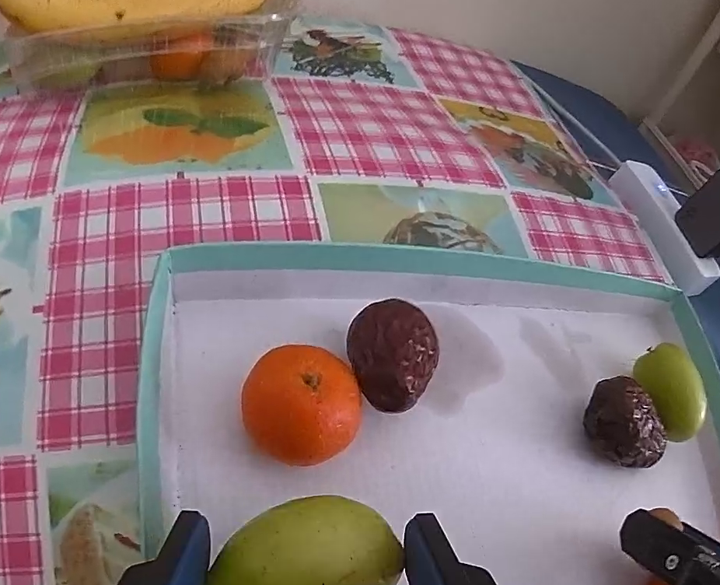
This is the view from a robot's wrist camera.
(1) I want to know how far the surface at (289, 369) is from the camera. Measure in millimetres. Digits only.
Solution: 138
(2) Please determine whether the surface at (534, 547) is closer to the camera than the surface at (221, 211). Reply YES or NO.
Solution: YES
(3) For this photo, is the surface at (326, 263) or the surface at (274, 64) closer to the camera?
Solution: surface at (326, 263)
